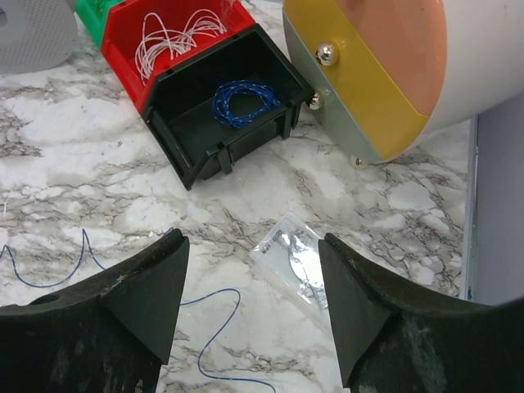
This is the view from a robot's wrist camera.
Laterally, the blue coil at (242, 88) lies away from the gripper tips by 2 cm left.
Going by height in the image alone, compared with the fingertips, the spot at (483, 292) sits lower.
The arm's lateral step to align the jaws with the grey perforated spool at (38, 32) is 28 cm left.
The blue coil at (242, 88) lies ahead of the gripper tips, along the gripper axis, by 31 cm.
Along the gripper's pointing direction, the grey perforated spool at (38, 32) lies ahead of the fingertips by 34 cm.
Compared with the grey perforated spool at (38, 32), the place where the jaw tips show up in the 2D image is lower.
